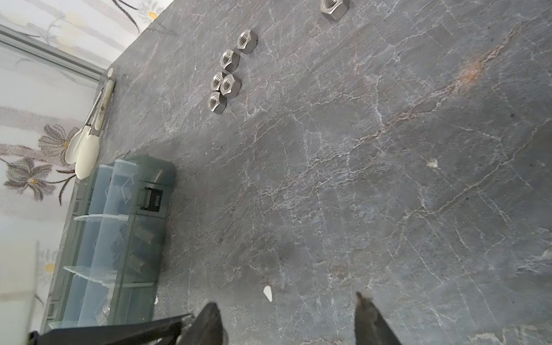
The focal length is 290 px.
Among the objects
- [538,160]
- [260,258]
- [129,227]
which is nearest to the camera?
[538,160]

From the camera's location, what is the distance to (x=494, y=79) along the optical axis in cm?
16.9

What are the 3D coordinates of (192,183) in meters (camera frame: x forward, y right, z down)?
(0.374, -0.103, 0.011)

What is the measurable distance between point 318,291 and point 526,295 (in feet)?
0.405

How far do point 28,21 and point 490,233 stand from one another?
946 millimetres

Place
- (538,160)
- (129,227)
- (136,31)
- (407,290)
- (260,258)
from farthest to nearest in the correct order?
(136,31) → (129,227) → (260,258) → (407,290) → (538,160)

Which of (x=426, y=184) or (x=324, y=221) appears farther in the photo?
(x=324, y=221)

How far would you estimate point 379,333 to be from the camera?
8.1cm

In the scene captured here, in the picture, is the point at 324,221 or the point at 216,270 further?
the point at 216,270

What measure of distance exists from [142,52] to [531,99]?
66.2 cm

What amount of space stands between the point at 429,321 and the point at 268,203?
0.151 metres

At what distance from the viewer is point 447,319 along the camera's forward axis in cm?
16.5

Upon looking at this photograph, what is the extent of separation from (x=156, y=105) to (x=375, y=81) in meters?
0.403

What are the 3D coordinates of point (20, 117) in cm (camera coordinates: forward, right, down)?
(72.7, -62.2, -12.7)

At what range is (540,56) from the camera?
6.11 inches

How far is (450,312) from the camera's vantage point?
16.5 centimetres

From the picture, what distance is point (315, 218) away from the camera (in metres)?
0.237

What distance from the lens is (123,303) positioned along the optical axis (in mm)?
348

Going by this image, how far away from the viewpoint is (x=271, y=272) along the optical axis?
258mm

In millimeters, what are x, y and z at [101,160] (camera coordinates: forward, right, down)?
(651, -379, -27)

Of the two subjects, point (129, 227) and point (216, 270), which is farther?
point (129, 227)

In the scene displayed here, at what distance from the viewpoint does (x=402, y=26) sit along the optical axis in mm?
217

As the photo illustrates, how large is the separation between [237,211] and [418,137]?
0.603 feet
